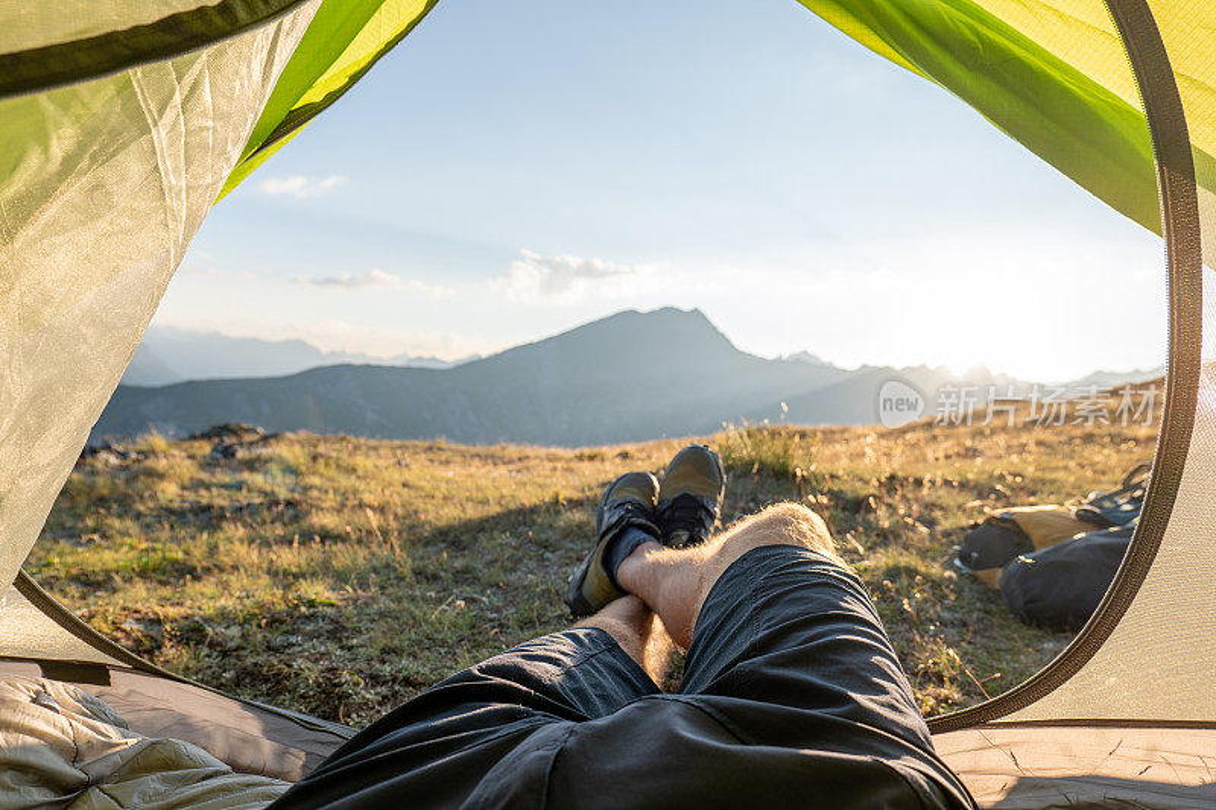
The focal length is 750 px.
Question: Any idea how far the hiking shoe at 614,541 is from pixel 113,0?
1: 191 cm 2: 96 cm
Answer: 2: 96 cm

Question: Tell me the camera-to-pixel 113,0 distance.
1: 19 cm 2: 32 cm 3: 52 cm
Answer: 3: 52 cm

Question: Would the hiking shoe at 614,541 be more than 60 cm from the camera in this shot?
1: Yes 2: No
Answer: 1: Yes

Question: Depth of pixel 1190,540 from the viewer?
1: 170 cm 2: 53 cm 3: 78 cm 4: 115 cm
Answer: 3: 78 cm

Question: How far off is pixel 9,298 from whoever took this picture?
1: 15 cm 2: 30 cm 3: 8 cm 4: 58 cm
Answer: 4: 58 cm

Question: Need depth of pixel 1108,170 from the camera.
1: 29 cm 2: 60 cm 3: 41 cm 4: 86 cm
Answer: 4: 86 cm

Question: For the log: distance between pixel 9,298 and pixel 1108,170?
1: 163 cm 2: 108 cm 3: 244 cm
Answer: 2: 108 cm

